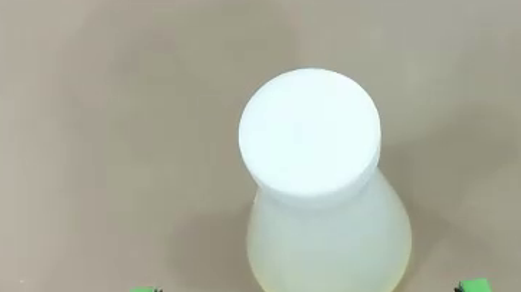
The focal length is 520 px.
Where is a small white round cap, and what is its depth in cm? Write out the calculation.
Location: (308, 124)
Opposite edges: (239, 135), (380, 135)
Size in pixels = 380 - 239 = 141 px
Real size ≈ 4.9 cm
Distance from the camera = focal length × real size / size in pixels = 520 × 4.9 / 141 = 18.1 cm
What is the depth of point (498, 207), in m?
0.336
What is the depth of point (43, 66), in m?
0.420
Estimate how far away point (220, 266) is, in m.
0.334
